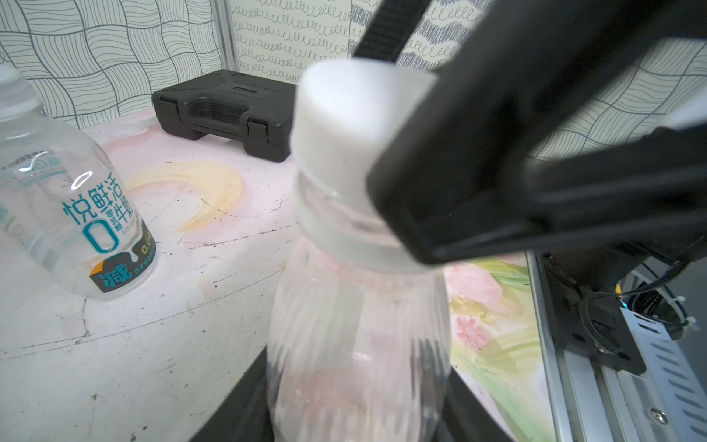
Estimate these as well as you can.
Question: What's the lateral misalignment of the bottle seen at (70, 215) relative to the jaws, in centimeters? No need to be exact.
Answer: Best guess: 19 centimeters left.

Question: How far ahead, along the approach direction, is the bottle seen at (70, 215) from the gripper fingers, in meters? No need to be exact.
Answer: Approximately 0.09 meters.

